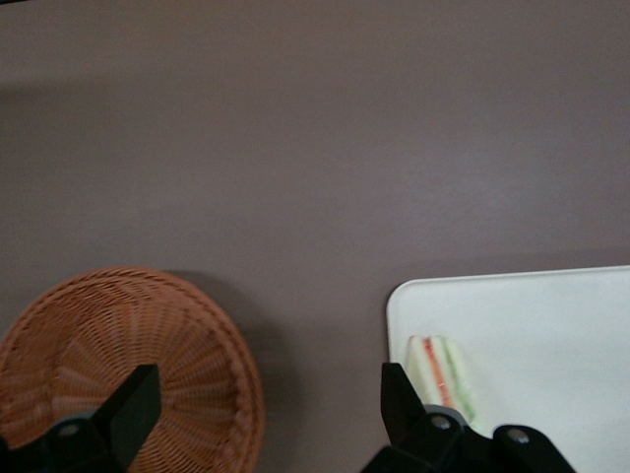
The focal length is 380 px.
**What is the distance between the camera and the spot at column 577, row 354?**
408 mm.

**Estimate the distance from the camera to the spot at column 120, row 93.**
453 mm.

**Is it more than 700 mm from the camera to the spot at column 94, row 262?**
Nope.

**How far away does the spot at column 235, row 66 sit from the point where this was shot?**
445 mm.

